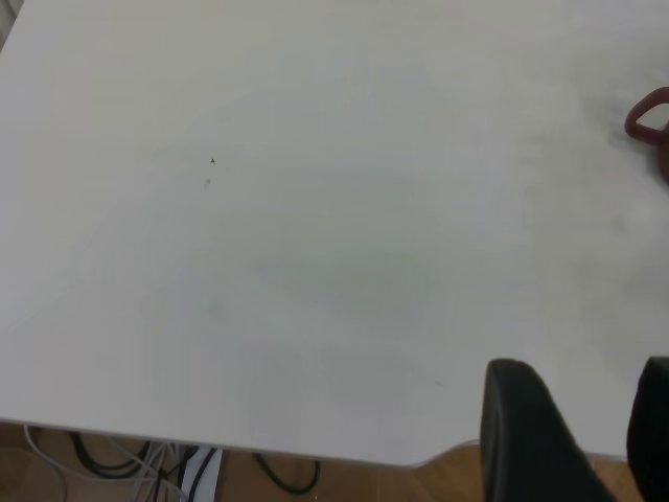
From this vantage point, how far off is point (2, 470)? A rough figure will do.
around 1.33 m
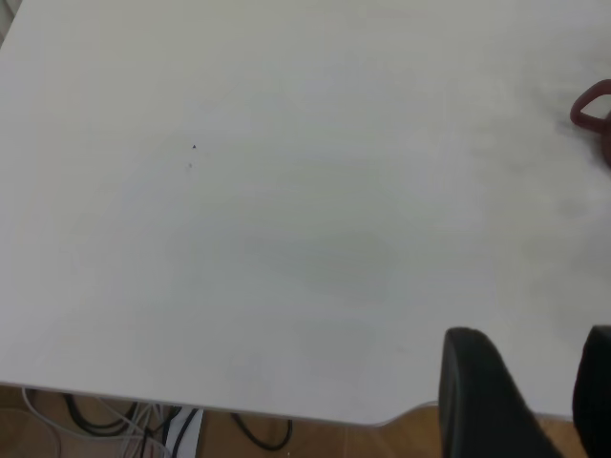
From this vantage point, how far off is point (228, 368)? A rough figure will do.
around 0.47 m
